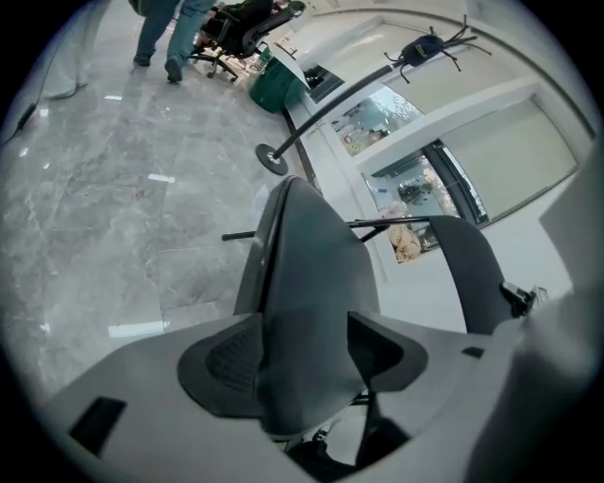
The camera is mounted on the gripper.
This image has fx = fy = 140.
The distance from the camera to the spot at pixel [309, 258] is 140 mm.
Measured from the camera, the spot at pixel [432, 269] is 665 mm away.
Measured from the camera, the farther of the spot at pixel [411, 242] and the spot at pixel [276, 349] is the spot at pixel [411, 242].
